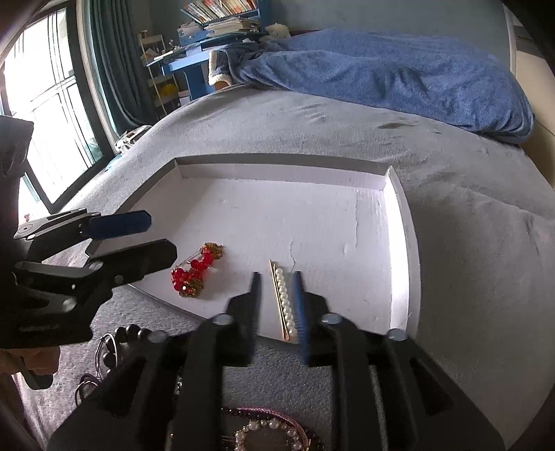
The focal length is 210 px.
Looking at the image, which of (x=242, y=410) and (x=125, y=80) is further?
(x=125, y=80)

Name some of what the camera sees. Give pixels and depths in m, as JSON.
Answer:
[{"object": "pearl hair clip", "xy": [283, 300], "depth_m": 0.145}, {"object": "shallow white tray", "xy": [312, 215], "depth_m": 0.207}]

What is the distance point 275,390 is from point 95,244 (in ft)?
0.730

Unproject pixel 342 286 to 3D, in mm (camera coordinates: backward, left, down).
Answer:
(-151, -51, 44)

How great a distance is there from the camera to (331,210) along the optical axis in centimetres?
20.8

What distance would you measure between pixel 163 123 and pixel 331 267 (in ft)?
1.963

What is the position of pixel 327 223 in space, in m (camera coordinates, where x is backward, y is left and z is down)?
(-0.197, -0.050, -0.004)

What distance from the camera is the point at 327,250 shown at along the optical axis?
6.91 inches

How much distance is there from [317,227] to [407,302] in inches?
4.22

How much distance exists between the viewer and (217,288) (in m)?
0.163

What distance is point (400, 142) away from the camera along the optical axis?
1.058 feet

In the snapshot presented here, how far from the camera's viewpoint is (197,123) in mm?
498

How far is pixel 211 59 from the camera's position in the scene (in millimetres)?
673

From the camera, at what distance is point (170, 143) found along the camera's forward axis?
42.1 centimetres

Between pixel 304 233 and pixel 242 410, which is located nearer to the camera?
pixel 242 410

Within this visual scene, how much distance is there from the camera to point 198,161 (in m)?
0.271

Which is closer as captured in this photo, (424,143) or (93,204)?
(93,204)

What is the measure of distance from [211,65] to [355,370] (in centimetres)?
103.2
